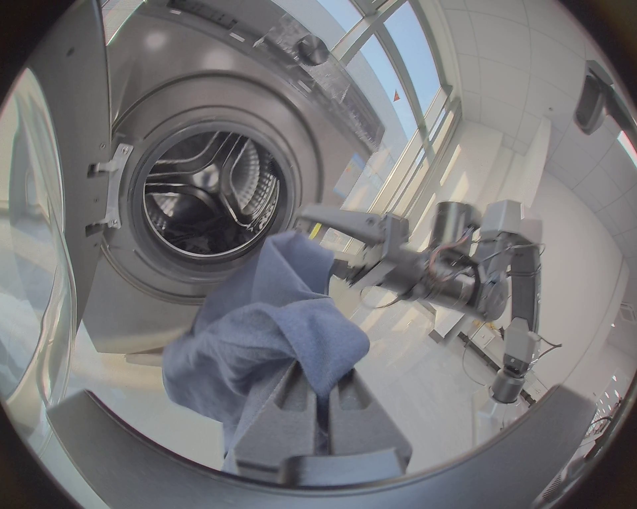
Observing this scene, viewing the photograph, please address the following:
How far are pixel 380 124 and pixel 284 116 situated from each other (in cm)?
27.0

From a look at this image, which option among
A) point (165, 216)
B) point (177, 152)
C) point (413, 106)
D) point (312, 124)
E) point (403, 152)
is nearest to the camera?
point (312, 124)

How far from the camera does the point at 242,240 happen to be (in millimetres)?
485

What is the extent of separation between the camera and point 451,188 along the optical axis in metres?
2.029

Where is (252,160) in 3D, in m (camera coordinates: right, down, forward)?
(-0.230, -0.325, 0.530)

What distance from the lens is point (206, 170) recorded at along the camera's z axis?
1.426 feet

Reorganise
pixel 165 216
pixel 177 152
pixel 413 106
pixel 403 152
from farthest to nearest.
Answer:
pixel 403 152, pixel 413 106, pixel 165 216, pixel 177 152

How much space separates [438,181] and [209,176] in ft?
9.021

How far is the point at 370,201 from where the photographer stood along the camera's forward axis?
82.52 inches

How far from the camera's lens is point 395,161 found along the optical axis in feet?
6.203

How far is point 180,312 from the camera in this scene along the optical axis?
0.332m

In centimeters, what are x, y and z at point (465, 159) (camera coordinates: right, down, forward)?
(214.9, -139.0, 182.4)

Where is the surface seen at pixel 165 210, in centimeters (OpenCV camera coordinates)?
(-48.0, -13.7, 42.1)

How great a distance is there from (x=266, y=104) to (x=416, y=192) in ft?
7.784

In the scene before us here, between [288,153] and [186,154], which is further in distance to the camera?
[186,154]

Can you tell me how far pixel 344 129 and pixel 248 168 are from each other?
1.211 feet

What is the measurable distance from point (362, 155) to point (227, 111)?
12.87 inches

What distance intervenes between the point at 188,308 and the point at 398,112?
224.3 centimetres

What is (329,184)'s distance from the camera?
0.400m

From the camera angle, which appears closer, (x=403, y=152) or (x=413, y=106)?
(x=413, y=106)

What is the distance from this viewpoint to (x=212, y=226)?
18.21 inches

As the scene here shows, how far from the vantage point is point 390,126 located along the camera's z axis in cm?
146.5
